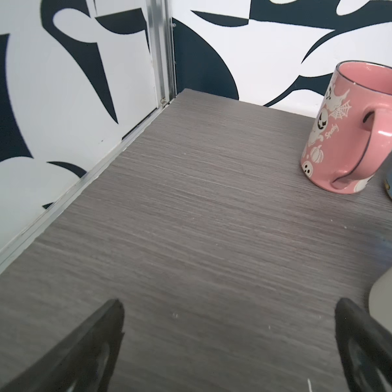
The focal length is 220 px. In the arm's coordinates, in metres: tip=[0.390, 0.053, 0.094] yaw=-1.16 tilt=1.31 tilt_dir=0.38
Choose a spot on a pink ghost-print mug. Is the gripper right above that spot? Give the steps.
Pink ghost-print mug: pixel (346, 135)
Where the gripper would land: (213, 363)
Error right in the image ≈ 0.122 m
Error up in the image ≈ 0.156 m
Image right, in the arm's axes = (cos(yaw), sin(yaw)) = (cos(-1.16), sin(-1.16)) = (0.399, -0.917)
Image up, in the arm's axes = (-sin(yaw), cos(yaw)) = (0.917, 0.399)
Move = error right · image right + error up · image up = 0.122 · (0.399, -0.917) + 0.156 · (0.917, 0.399) = (0.192, -0.050) m
New position = tip + move = (0.390, 0.053) + (0.192, -0.050) = (0.582, 0.003) m
Distance to move = √(0.192² + (-0.050)²) = 0.198 m
Lined up (within 0.02 m)? 0.198 ≥ 0.02, so no
